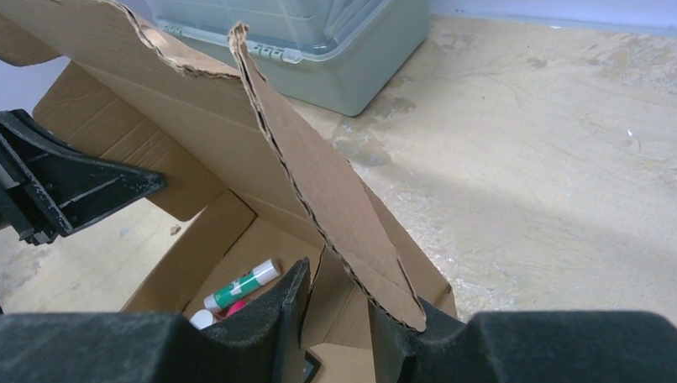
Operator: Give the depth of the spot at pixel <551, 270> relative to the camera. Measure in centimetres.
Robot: The depth is 29.4 centimetres.
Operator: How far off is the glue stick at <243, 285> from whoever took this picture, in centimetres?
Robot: Around 36.2 centimetres.
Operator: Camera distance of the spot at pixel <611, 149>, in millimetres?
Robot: 333 millimetres, roughly.
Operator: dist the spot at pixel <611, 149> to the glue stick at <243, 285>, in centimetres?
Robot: Around 37.5 centimetres, point to point.
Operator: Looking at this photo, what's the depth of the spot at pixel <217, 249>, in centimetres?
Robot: Depth: 39.9 centimetres.
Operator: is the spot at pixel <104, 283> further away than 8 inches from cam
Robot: Yes
